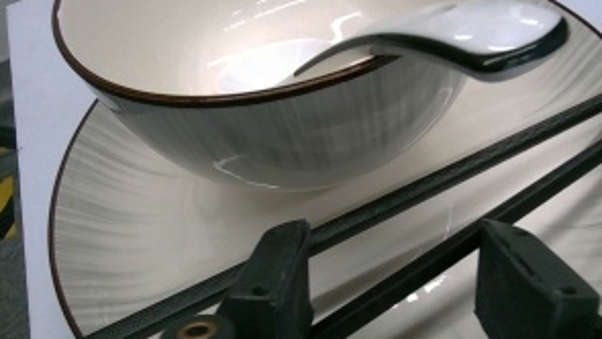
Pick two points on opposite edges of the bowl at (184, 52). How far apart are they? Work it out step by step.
True span ≈ 8.4 cm
Edges: (94, 87), (460, 87)
Apparent span = 460 − 94 = 366 px
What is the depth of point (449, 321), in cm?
12.6
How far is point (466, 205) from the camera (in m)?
0.145
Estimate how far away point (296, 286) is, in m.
0.079
